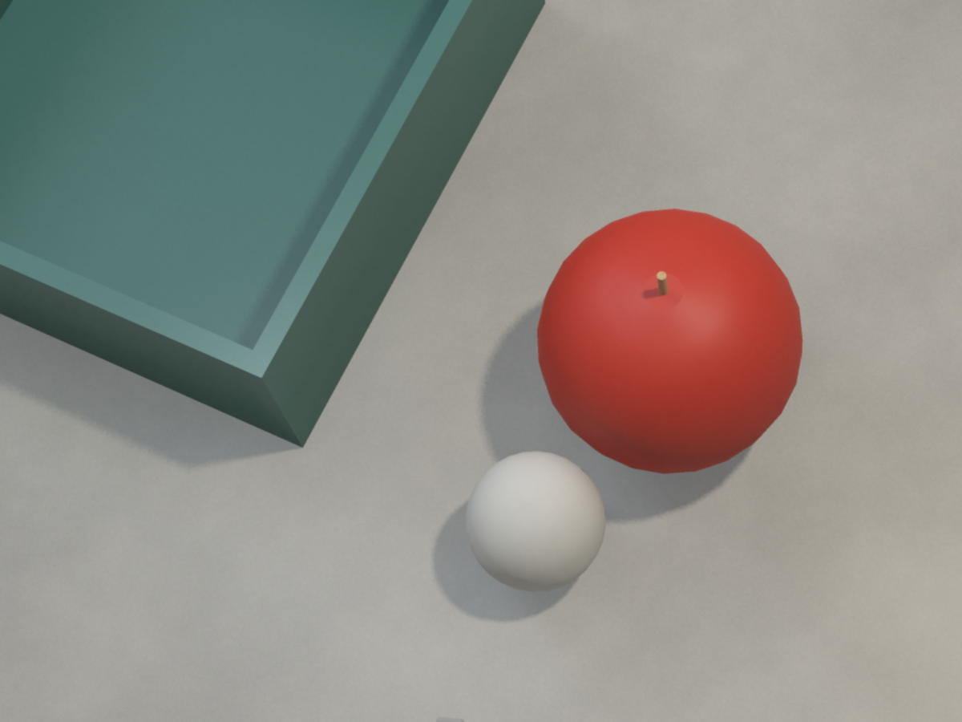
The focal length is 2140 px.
Question: What's the z-distance of the surface at [112, 14] from the camera in inches? Number only.
Answer: 28.0

Question: i need the depth for the ball near [535, 521]
Use inches. Number only.
Answer: 23.2

Question: What's the distance from my viewpoint to the surface at [878, 403] in inches? Number only.
Answer: 24.8

